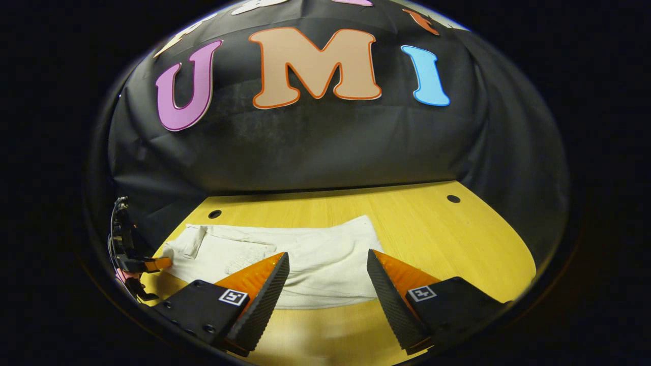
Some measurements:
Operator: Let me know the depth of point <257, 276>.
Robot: I'd say 3.9 in.
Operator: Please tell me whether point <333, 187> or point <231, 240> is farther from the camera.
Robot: Point <333, 187> is more distant.
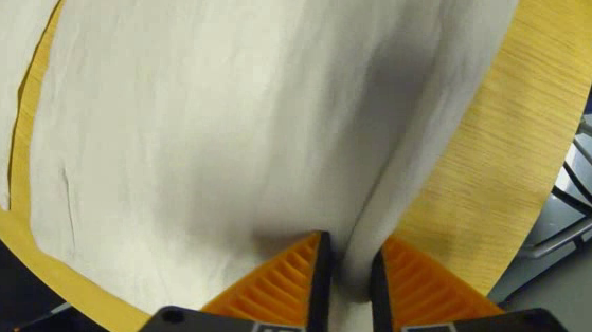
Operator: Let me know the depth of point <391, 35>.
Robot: I'd say 4.6 in.
